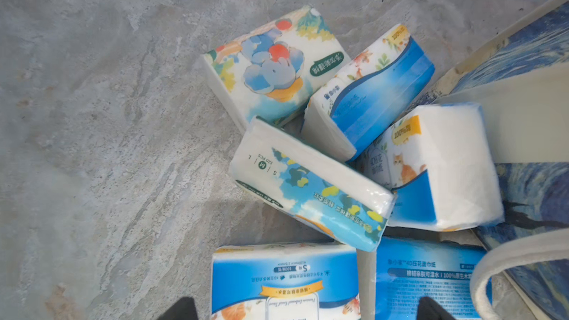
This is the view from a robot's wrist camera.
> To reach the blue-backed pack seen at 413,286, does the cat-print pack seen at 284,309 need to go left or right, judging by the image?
right
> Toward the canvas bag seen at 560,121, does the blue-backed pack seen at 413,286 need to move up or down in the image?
up
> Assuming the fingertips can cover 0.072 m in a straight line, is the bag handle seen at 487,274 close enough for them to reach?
No.
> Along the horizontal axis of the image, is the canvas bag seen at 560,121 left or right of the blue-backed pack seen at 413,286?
right
